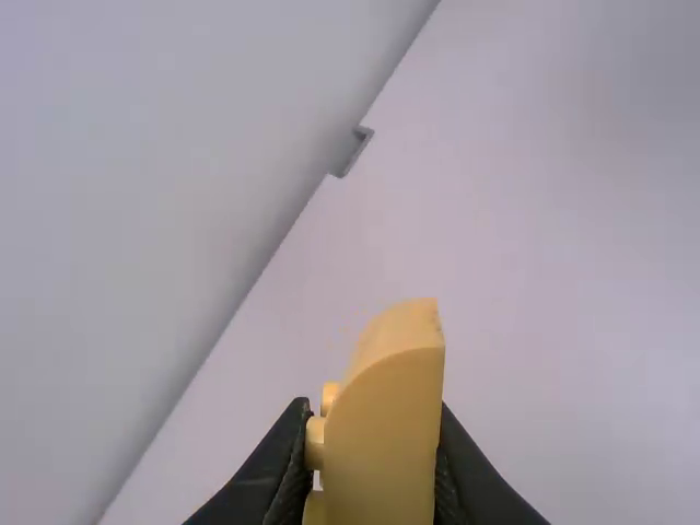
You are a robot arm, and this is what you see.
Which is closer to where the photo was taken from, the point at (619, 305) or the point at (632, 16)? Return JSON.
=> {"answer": "point at (619, 305)"}
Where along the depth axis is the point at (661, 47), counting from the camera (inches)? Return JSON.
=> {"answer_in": 12.8}
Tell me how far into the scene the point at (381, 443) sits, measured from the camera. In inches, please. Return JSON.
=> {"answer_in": 2.7}
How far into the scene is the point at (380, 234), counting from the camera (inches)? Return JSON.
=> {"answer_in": 16.4}
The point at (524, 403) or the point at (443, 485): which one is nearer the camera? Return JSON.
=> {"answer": "point at (443, 485)"}
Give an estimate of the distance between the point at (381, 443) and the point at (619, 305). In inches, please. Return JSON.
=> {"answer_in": 10.5}
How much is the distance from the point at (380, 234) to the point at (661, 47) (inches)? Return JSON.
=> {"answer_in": 10.6}
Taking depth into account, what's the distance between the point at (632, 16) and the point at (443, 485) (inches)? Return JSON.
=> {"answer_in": 16.8}
